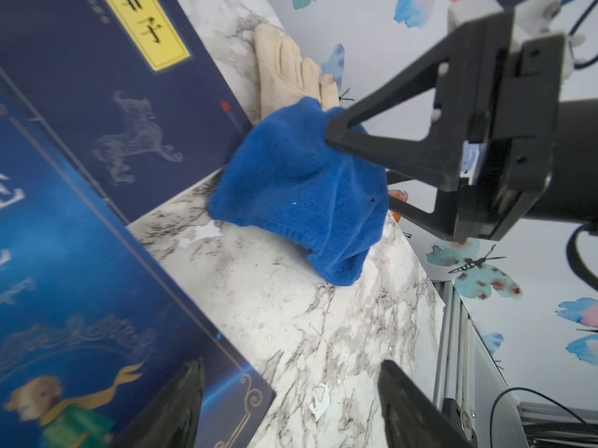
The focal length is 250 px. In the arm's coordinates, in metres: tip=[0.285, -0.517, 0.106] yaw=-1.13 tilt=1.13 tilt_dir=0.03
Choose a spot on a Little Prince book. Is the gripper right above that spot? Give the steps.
Little Prince book: at (20, 252)
Where the gripper would land: (217, 371)
Gap right in the picture ≈ -0.091 m
Gap up in the picture ≈ 0.040 m
Picture right, in the arm's axes = (cos(yaw), sin(yaw)) = (cos(-1.13), sin(-1.13)) = (0.427, -0.904)
Picture up, in the arm's axes = (-sin(yaw), cos(yaw)) = (0.904, 0.427)
Move = gap right × picture right + gap up × picture up = -0.091 × (0.427, -0.904) + 0.040 × (0.904, 0.427) = (-0.003, 0.099) m
Goal = tip + move = (0.285, -0.517) + (-0.003, 0.099) = (0.282, -0.418) m
Distance to move = √((-0.003)² + 0.099²) = 0.099 m
Lined up (within 0.02 m)? 0.099 ≥ 0.02, so no
